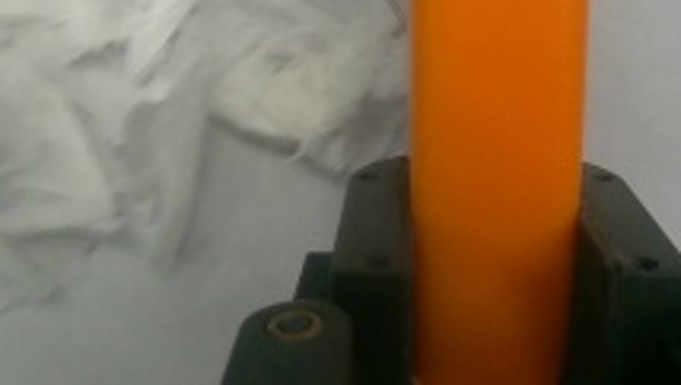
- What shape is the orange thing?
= It is a long, straight bar with roughly parallel sides.
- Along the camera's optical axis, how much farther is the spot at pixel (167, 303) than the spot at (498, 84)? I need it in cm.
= 9.0
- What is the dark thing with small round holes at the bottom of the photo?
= It looks like part of the gripper that the camera is mounted on.
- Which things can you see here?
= An orange bar, dark gripper parts, crumpled white material, a pale surface
